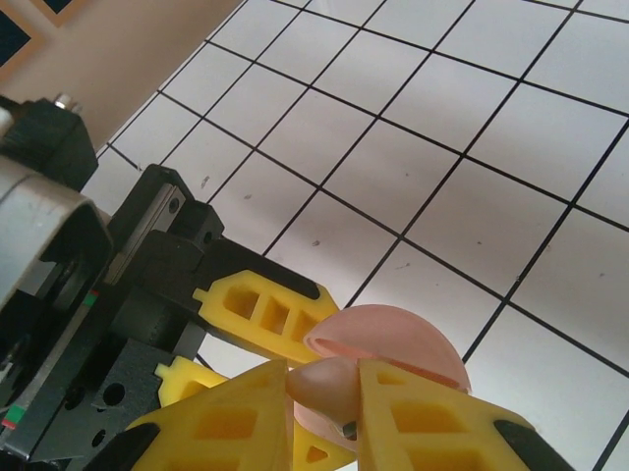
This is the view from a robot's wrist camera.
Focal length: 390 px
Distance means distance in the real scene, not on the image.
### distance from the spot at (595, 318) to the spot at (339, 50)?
38.3 centimeters

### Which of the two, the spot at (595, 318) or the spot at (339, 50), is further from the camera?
the spot at (339, 50)

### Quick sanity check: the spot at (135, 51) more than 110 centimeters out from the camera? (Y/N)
N

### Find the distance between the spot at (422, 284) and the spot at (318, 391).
26.5 centimeters

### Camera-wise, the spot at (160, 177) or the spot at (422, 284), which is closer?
the spot at (160, 177)

